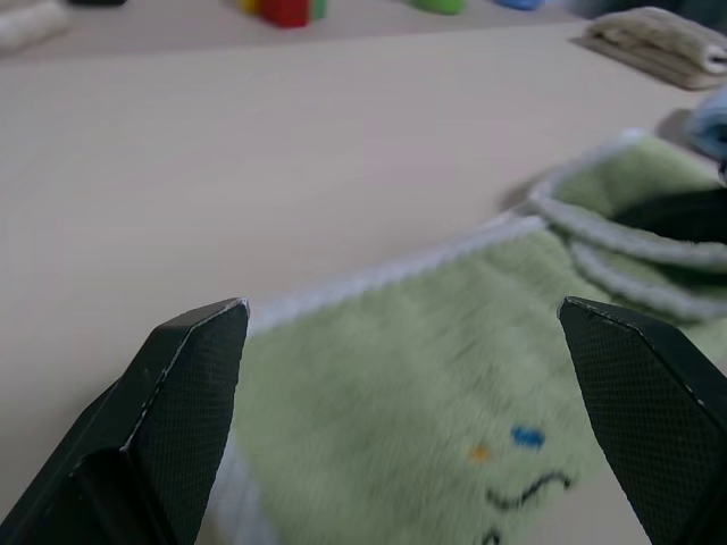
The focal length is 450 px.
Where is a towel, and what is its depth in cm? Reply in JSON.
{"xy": [398, 383], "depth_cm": 15.7}
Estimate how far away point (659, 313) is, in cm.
20.1
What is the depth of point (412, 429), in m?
0.145
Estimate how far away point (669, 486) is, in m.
0.065
